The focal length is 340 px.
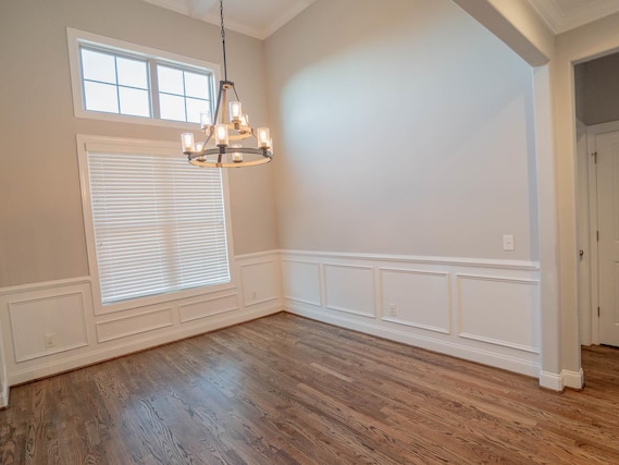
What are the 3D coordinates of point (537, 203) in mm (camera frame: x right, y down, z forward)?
(1777, -228, 2612)

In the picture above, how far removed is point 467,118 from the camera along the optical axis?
3015 millimetres

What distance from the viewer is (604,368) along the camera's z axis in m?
2.88

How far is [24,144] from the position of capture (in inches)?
131

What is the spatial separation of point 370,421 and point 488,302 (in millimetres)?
1522

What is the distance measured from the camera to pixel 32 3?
339cm

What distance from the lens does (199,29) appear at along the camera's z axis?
447cm

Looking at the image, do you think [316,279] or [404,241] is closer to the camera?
[404,241]

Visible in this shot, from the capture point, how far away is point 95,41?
147 inches

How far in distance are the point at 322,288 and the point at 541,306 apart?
254 centimetres

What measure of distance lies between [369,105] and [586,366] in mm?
3243

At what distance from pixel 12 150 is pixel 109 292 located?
64.9 inches

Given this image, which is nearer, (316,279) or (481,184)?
(481,184)

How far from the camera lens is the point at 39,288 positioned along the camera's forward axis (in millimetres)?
3422

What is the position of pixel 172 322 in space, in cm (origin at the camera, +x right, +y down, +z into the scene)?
(-170, 112, 429)

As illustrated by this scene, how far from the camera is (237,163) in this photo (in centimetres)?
302

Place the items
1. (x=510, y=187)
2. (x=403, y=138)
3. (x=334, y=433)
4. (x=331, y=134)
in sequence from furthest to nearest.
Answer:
(x=331, y=134) → (x=403, y=138) → (x=510, y=187) → (x=334, y=433)

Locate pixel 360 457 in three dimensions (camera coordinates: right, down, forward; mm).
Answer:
(306, 1334, 2017)

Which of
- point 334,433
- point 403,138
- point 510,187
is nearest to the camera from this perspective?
point 334,433

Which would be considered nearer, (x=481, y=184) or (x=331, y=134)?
(x=481, y=184)

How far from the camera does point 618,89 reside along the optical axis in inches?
122

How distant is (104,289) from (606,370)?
16.1 feet

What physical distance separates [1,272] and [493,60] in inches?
188
